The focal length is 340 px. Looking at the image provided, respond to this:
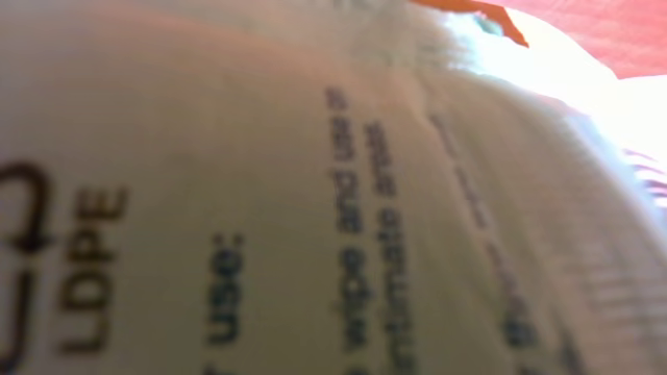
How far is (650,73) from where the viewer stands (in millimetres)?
147

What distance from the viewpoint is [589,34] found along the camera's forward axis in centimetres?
14.1

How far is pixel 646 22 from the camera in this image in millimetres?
141
